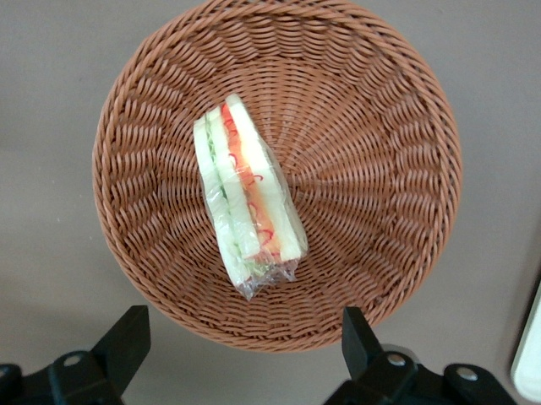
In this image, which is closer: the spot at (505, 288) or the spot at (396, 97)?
spot at (396, 97)
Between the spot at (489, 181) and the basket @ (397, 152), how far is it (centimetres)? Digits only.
9.9
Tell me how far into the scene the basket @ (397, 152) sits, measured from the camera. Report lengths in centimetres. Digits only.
28.9
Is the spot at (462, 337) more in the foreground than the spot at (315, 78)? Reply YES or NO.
NO
